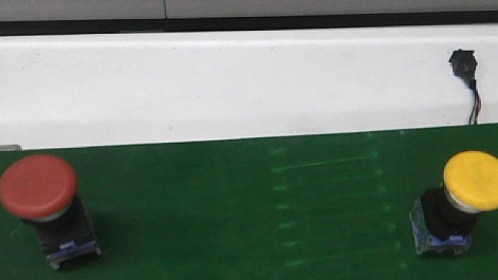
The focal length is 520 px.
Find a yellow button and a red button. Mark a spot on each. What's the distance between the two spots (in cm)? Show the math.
Yellow button: pixel (479, 181), depth ≈ 28.4 cm
Red button: pixel (39, 185), depth ≈ 26.8 cm
Difference in the image plane ≈ 23.3 cm
Depth difference = 28.4 − 26.8 = 1.6 cm
Total distance = √(difference in the image plane² + depth difference²) = √(23.3² + 1.6²) = 23.4 cm
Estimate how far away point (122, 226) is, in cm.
34.3
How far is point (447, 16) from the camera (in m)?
0.544
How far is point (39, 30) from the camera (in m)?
0.504
